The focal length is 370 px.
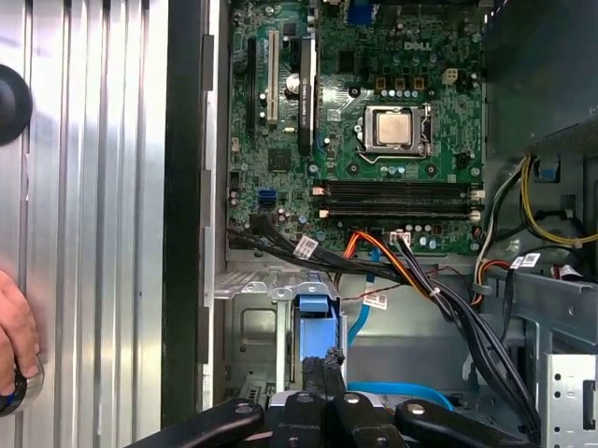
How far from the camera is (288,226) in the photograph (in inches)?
13.91

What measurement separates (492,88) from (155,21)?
34.5cm

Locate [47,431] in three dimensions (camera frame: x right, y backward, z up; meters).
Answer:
(-0.253, -0.369, -0.204)

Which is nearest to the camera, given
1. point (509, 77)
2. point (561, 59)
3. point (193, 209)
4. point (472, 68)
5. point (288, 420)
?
point (288, 420)

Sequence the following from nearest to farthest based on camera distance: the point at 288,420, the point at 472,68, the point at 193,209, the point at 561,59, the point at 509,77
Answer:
1. the point at 288,420
2. the point at 193,209
3. the point at 561,59
4. the point at 509,77
5. the point at 472,68

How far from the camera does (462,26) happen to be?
356mm

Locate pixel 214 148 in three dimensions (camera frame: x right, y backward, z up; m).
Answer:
(-0.046, -0.206, 0.045)

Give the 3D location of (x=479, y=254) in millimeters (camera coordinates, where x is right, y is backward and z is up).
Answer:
(175, -353, -24)

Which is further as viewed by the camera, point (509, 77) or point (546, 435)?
point (509, 77)

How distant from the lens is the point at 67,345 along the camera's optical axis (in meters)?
0.374

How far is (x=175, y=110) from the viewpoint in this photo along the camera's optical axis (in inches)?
7.83

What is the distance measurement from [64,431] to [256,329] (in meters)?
0.224

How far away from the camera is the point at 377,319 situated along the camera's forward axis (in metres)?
0.373

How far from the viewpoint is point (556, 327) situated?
0.249 metres

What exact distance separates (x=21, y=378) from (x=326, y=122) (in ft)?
1.261

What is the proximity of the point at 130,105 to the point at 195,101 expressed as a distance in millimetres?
220

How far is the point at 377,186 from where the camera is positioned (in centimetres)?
34.8

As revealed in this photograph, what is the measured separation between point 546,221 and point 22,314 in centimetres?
52.0

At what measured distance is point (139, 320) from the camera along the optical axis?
375mm

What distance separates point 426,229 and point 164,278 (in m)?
0.242

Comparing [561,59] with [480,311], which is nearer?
[561,59]

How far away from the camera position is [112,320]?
37.5cm
